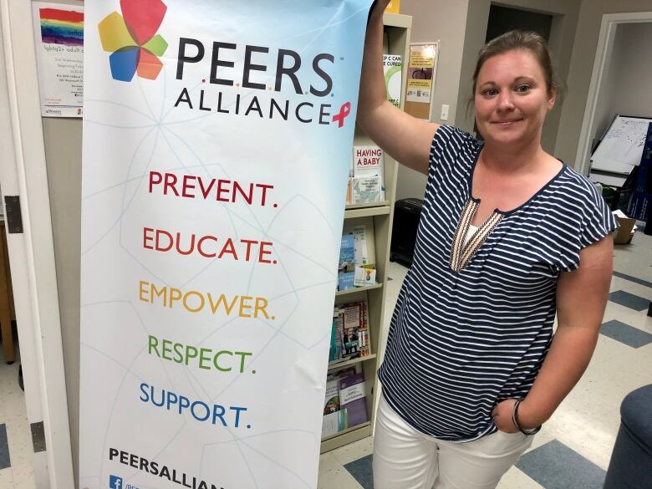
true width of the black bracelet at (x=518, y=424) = 0.2 feet
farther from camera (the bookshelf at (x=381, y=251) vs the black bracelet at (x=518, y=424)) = The bookshelf
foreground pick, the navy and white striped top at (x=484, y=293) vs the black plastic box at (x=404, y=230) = The navy and white striped top
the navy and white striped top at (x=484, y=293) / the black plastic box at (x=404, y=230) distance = 8.7 feet
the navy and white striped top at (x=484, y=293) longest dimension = 2.0 feet
